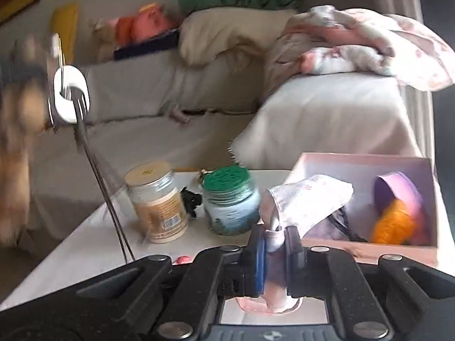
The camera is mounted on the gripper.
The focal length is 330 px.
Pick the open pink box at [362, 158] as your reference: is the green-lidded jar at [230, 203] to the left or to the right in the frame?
left
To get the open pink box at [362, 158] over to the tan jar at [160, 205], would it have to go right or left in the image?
left
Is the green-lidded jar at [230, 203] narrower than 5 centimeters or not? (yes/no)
no
